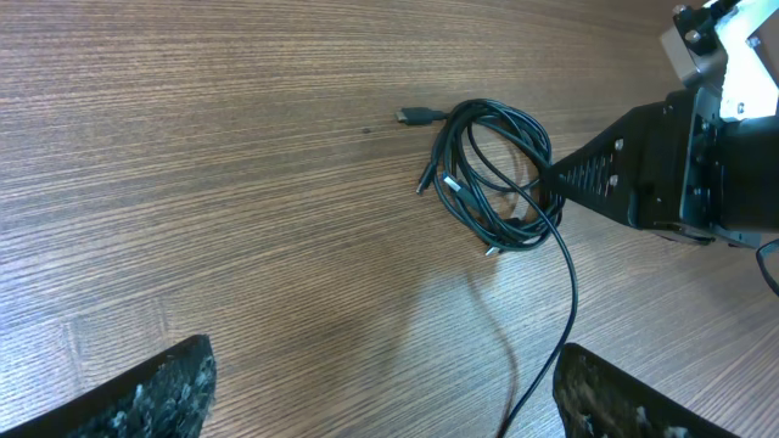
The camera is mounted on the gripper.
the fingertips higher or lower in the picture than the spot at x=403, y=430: higher
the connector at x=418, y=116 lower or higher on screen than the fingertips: higher
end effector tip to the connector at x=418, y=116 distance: 227 mm
